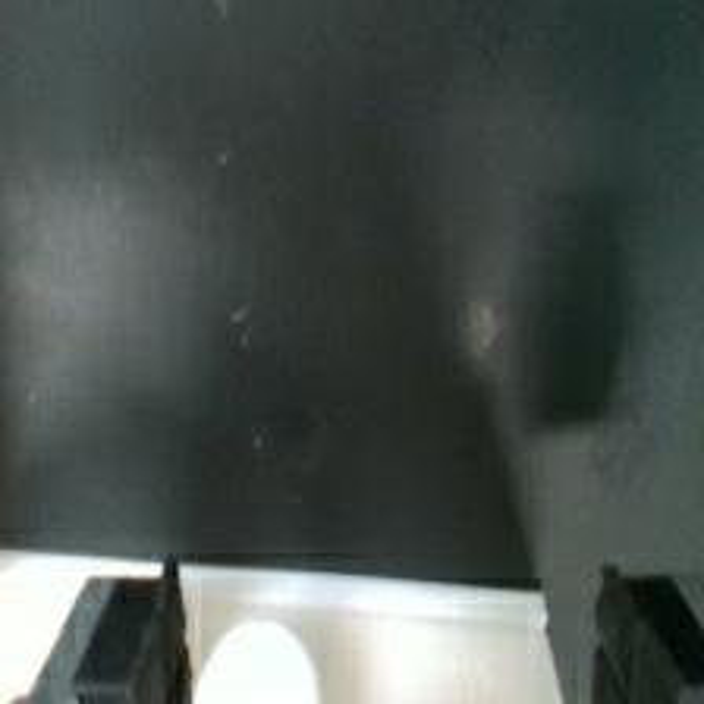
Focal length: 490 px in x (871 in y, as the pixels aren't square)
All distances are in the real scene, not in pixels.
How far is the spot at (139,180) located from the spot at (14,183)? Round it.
2 cm
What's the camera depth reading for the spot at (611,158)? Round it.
8 cm
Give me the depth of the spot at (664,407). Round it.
9 cm
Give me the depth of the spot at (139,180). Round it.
7 cm
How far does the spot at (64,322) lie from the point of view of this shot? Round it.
8 cm
